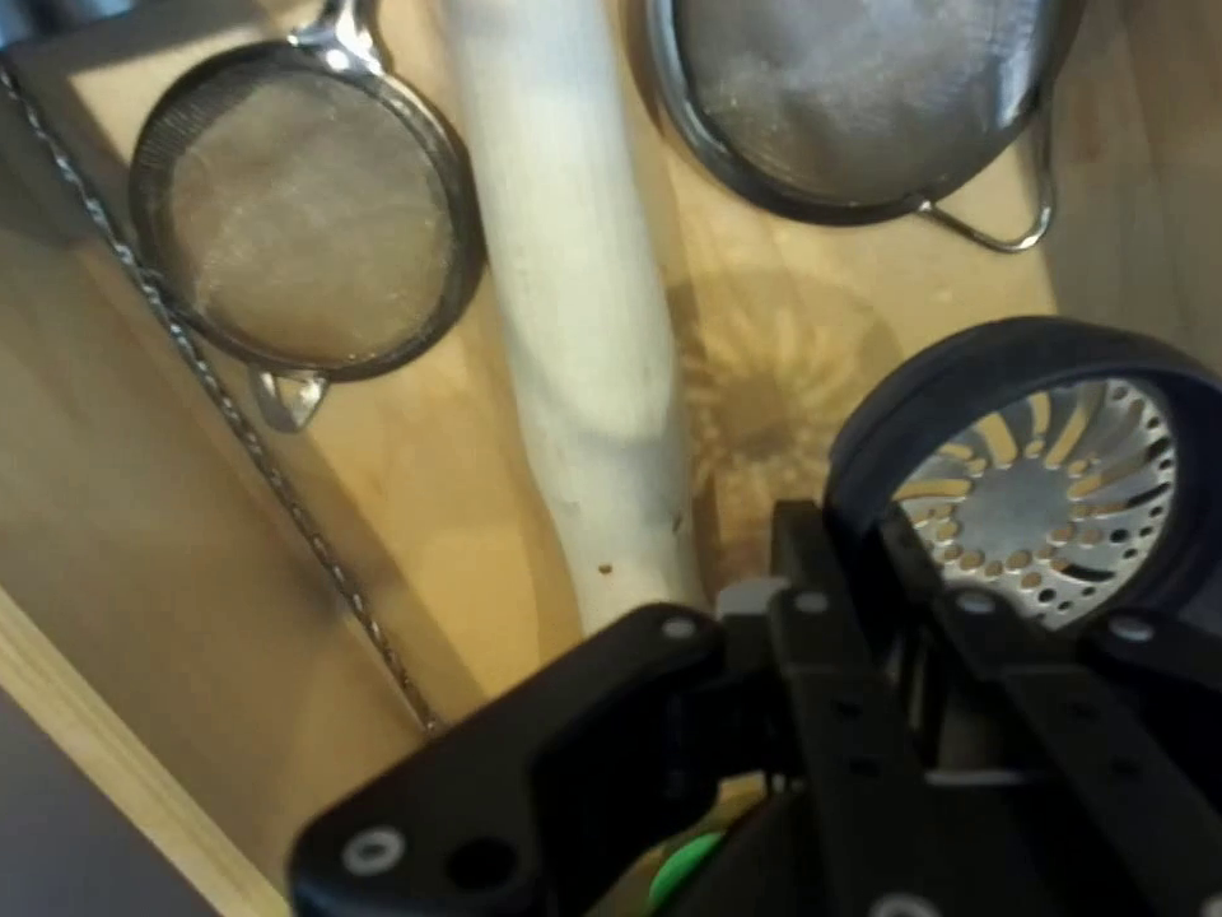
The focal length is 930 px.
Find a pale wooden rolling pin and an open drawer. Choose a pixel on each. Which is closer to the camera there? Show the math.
Pale wooden rolling pin: at (578, 242), depth ≈ 18.9 cm
Open drawer: at (61, 561), depth ≈ 16.6 cm
Compare the depths: 16.6 < 18.9
Answer: open drawer
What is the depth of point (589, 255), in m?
0.191
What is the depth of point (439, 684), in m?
0.270
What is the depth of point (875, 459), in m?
0.154
